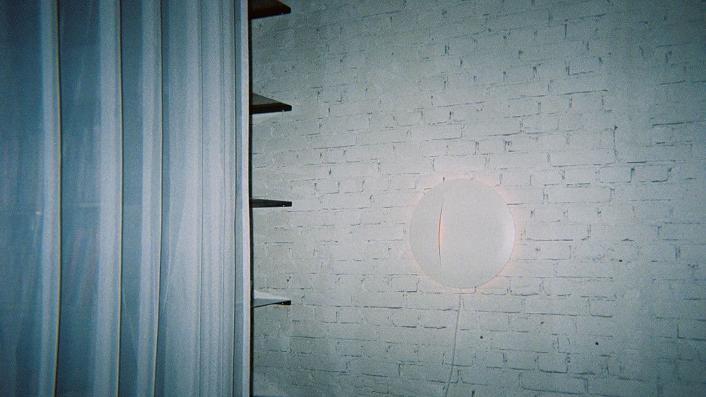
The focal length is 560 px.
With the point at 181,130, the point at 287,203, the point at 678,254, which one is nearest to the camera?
the point at 181,130

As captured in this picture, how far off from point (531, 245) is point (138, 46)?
6.20 feet

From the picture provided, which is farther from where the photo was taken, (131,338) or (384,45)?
(384,45)

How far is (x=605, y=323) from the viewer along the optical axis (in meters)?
2.43

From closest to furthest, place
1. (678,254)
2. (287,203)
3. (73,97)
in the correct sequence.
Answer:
(73,97) < (678,254) < (287,203)

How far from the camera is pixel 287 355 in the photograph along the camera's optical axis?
2926 mm

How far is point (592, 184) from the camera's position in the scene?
8.10 feet

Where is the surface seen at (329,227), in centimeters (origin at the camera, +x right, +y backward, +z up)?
(-12, -288, -15)

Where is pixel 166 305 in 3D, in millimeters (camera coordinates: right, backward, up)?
(-496, -1480, -286)

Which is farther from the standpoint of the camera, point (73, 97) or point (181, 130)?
point (181, 130)

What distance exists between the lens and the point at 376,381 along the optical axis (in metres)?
2.78

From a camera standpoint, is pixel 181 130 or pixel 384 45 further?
pixel 384 45

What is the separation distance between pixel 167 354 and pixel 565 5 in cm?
222

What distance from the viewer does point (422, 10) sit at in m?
2.77

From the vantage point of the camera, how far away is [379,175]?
281cm

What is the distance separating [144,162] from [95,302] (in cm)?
36

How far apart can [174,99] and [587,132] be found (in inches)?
71.4

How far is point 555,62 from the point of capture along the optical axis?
255 cm

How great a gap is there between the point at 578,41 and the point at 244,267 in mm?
1789

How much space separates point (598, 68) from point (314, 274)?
168 centimetres

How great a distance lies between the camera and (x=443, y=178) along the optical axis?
2699 mm

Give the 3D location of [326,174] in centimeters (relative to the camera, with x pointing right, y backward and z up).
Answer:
(-14, -289, 12)

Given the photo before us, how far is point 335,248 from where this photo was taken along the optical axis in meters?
2.87
